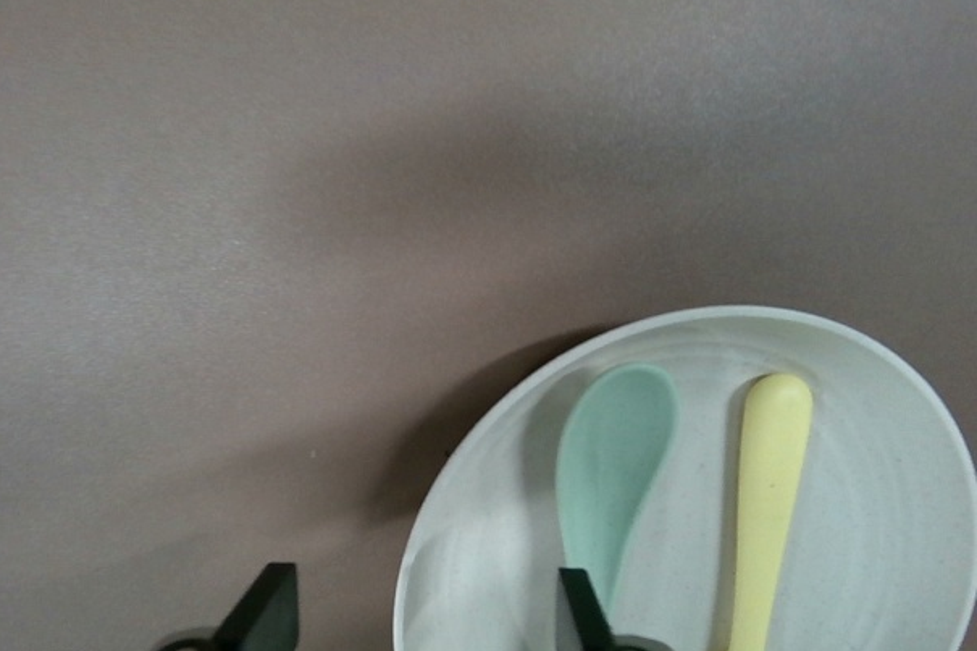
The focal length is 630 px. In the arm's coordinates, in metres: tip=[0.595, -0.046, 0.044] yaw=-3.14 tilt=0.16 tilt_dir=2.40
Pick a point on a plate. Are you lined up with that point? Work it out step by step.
Plate: at (897, 519)
Where the gripper would land: (420, 568)
Offset right in the picture ≈ 0.171 m
Offset up in the picture ≈ -0.001 m
Picture right, in the arm's axes = (cos(yaw), sin(yaw)) = (cos(-3.14), sin(-3.14)) = (-1.000, -0.002)
Picture up, in the arm's axes = (-sin(yaw), cos(yaw)) = (0.002, -1.000)
Move = offset right × picture right + offset up × picture up = 0.171 × (-1.000, -0.002) + (-0.001) × (0.002, -1.000) = (-0.171, 0.001) m
New position = tip + move = (0.595, -0.046) + (-0.171, 0.001) = (0.424, -0.045) m
Distance to move = √((-0.171)² + 0.001²) = 0.171 m
Lined up (within 0.02 m)? 0.171 ≥ 0.02, so no
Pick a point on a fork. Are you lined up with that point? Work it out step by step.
Fork: at (764, 529)
Where the gripper would land: (420, 568)
Offset right in the picture ≈ 0.119 m
Offset up in the picture ≈ 0.000 m
Picture right, in the arm's axes = (cos(yaw), sin(yaw)) = (cos(-3.14), sin(-3.14)) = (-1.000, -0.002)
Picture up, in the arm's axes = (-sin(yaw), cos(yaw)) = (0.002, -1.000)
Move = offset right × picture right + offset up × picture up = 0.119 × (-1.000, -0.002) + 0.000 × (0.002, -1.000) = (-0.119, 0.000) m
New position = tip + move = (0.595, -0.046) + (-0.119, 0.000) = (0.476, -0.046) m
Distance to move = √((-0.119)² + 0.000²) = 0.119 m
Lined up (within 0.02 m)? 0.119 ≥ 0.02, so no
